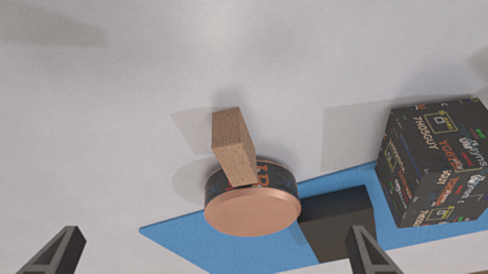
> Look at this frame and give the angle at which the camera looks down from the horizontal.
41 degrees
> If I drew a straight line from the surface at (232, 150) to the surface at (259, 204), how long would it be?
71 mm
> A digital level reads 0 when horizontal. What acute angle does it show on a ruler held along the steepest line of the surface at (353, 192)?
90 degrees
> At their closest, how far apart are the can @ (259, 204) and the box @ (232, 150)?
6 mm
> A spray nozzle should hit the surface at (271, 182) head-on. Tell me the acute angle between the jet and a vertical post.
90 degrees
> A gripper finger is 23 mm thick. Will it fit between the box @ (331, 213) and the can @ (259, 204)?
no
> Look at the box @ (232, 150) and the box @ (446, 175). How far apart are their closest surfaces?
104 mm
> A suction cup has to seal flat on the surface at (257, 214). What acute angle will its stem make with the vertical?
0 degrees
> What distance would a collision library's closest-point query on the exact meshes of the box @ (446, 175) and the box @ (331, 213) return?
25 mm
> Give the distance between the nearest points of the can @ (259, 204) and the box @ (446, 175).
72 mm
